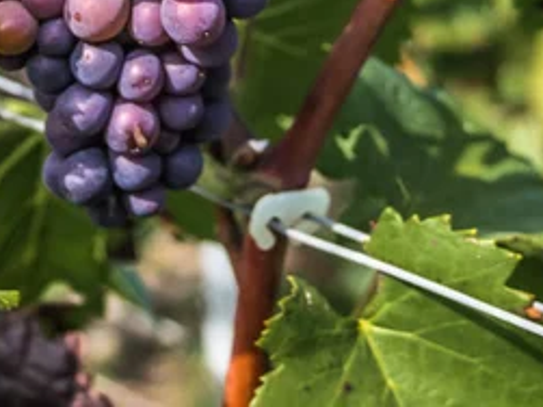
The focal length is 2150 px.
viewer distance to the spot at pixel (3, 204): 91 cm.
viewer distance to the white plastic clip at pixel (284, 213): 73 cm.
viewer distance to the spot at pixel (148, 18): 68 cm.
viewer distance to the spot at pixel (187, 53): 68 cm.
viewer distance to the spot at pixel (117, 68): 69 cm.
